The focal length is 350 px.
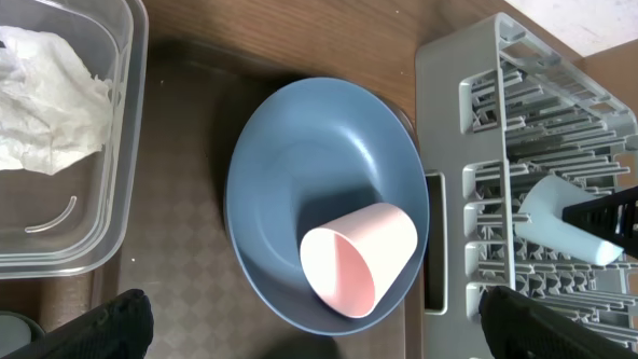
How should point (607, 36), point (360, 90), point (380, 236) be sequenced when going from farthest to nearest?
point (607, 36) > point (360, 90) > point (380, 236)

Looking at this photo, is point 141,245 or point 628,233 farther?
point 628,233

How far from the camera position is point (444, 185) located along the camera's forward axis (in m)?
0.379

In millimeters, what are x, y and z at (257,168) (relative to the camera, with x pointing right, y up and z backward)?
(-50, 9, -282)

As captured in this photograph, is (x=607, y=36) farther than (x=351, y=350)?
Yes

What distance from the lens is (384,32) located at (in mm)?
410

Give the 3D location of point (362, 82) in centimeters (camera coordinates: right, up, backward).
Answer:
(4.7, 10.5, -38.0)

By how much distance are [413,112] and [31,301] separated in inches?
15.37

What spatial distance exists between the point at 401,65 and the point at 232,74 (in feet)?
0.729

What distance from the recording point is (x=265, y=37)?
31.3 cm

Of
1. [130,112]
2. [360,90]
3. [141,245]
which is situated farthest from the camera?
[360,90]

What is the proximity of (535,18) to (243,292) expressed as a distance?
28.92 inches

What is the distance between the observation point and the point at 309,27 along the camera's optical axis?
0.346 m

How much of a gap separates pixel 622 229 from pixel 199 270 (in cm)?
36.4

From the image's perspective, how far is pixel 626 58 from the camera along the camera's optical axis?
74.3 cm

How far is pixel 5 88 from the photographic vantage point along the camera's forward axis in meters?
0.157

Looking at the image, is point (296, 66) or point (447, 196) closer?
point (296, 66)

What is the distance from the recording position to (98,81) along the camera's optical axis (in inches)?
6.76

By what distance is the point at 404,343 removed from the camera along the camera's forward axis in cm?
36.3

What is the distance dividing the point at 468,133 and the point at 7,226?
1.256 feet

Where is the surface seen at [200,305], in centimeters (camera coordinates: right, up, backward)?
(-8.5, -9.1, -24.9)

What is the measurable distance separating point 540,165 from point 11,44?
24.24 inches

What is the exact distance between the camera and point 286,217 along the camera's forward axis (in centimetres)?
29.7
